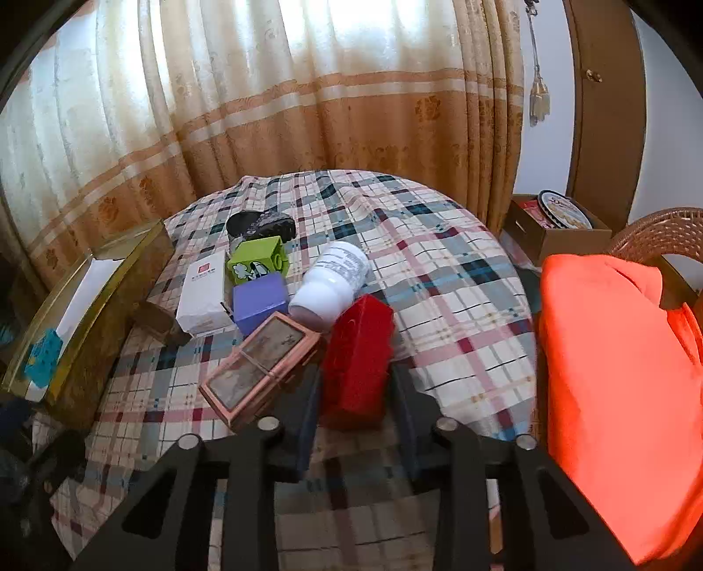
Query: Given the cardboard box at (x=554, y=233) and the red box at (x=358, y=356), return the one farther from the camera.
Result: the cardboard box
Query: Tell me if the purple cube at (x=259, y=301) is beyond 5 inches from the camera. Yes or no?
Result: yes
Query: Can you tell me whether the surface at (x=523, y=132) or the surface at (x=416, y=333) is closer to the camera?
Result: the surface at (x=416, y=333)
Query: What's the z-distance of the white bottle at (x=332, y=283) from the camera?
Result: around 6.3 inches
